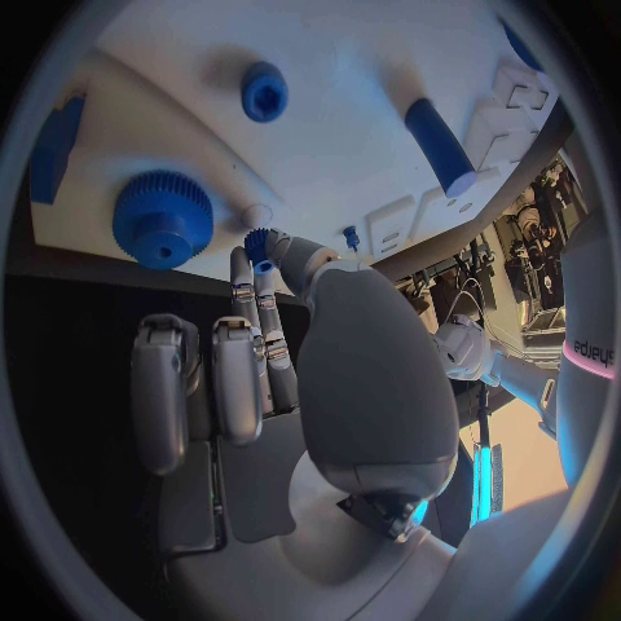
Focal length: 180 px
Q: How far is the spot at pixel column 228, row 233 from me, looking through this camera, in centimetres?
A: about 12.4cm
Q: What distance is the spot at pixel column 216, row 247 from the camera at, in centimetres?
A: about 13.4cm
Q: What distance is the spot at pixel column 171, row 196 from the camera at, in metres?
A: about 0.063m
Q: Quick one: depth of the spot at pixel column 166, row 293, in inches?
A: about 6.9in
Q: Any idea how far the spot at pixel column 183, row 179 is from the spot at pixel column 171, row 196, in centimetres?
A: about 1.1cm
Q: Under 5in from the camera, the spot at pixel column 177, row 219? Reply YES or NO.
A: YES
